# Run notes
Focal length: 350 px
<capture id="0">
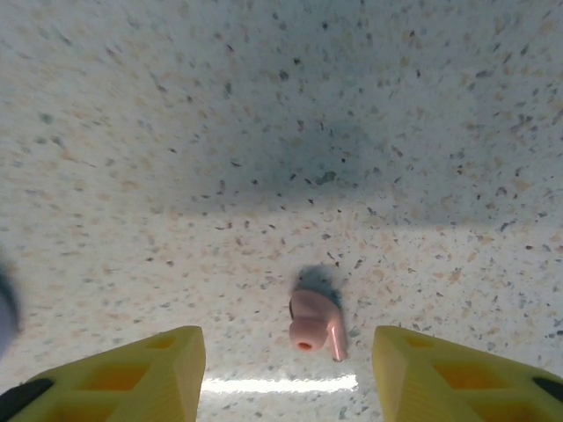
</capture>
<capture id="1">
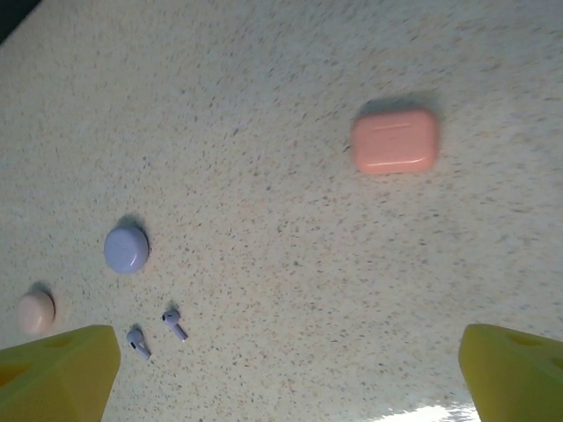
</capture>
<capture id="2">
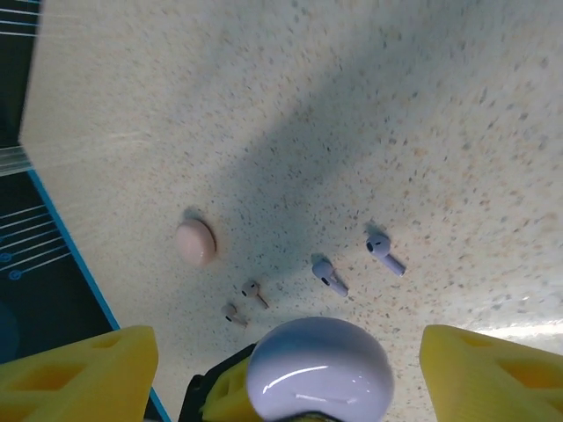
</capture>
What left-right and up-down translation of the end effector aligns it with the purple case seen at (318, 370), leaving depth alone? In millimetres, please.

Right 9 millimeters, down 15 millimeters.

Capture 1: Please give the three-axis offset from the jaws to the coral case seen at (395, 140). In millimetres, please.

Right 75 millimeters, up 13 millimeters, forward 165 millimeters.

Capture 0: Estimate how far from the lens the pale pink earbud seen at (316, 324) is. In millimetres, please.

About 117 millimeters.

